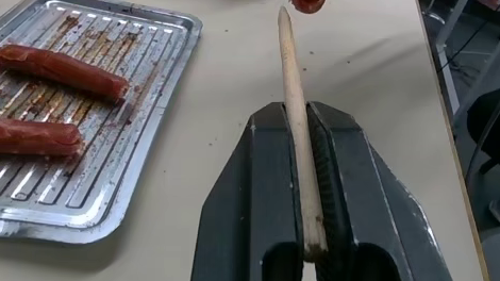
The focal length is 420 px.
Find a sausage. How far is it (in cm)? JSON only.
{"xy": [59, 67], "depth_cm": 27.0}
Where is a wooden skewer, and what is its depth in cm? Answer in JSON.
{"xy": [295, 104], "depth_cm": 10.2}
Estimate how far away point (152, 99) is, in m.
0.276
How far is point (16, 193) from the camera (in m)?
0.200
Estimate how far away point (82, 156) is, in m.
0.228
